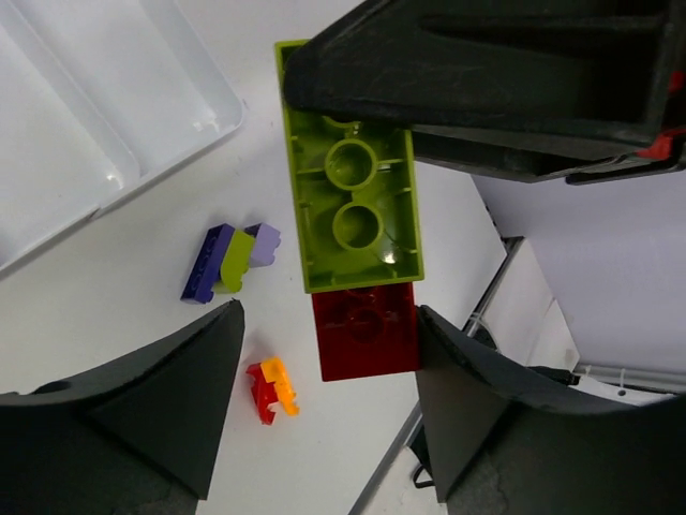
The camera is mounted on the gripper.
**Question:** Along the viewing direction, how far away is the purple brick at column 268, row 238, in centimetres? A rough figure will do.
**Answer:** 35 centimetres.

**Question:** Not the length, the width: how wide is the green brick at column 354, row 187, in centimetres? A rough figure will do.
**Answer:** 3 centimetres.

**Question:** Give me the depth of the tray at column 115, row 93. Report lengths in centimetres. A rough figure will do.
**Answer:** 31 centimetres.

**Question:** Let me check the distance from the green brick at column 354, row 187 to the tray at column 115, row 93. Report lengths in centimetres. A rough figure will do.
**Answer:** 28 centimetres.

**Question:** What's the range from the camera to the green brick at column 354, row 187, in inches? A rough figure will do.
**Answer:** 4 inches.

